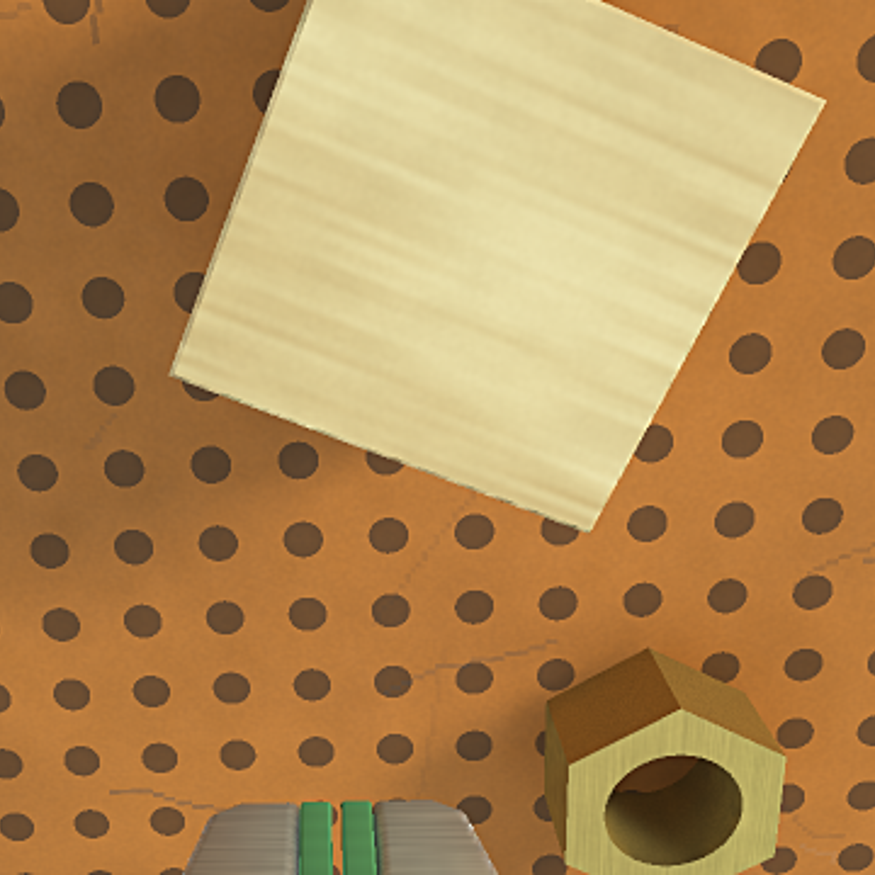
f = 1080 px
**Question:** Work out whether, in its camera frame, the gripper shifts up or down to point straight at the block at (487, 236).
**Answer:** up

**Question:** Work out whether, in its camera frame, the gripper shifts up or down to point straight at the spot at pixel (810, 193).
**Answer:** up

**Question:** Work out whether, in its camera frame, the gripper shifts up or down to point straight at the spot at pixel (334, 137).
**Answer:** up

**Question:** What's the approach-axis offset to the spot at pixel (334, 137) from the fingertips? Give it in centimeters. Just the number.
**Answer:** 1.5

